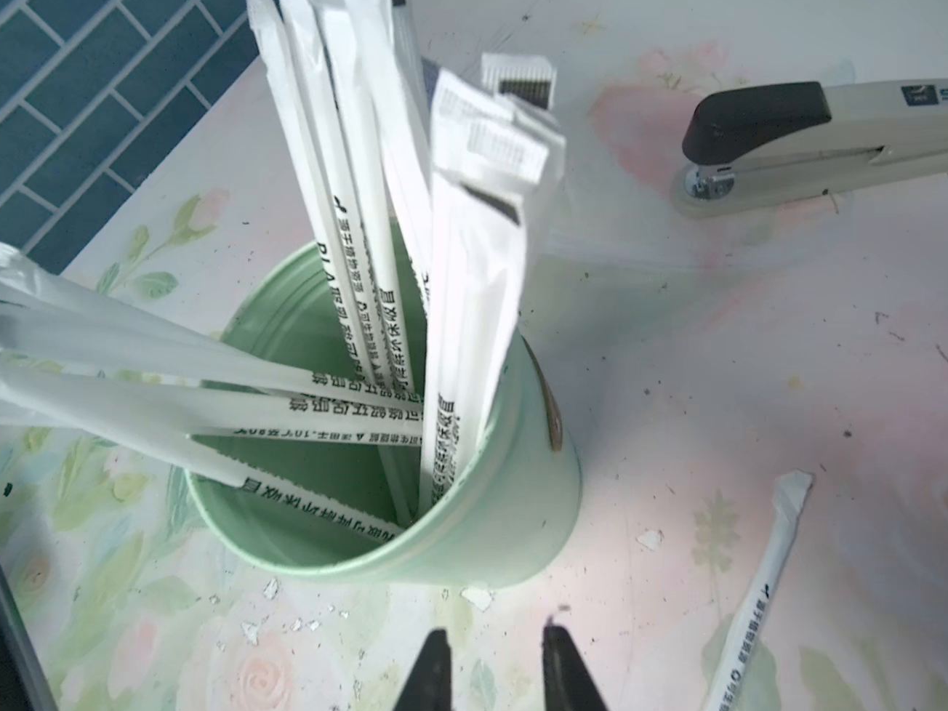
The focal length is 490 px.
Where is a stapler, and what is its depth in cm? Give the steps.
Position in the image: (786, 141)
Endpoints: (821, 86), (841, 191)
Span in the image = √((841 - 821)² + (191 - 86)²) = 107 px
Physical span ≈ 6.0 cm
Distance = focal length · physical span / span in the image = 490 · 6.0 / 107 = 27.5 cm
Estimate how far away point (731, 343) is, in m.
0.272
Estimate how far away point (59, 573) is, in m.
0.349
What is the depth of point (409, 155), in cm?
12.0
